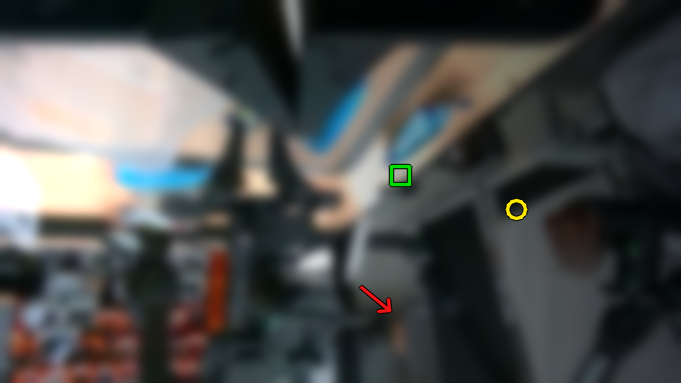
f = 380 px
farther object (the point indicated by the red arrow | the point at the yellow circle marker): the point indicated by the red arrow
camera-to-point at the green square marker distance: 0.57 m
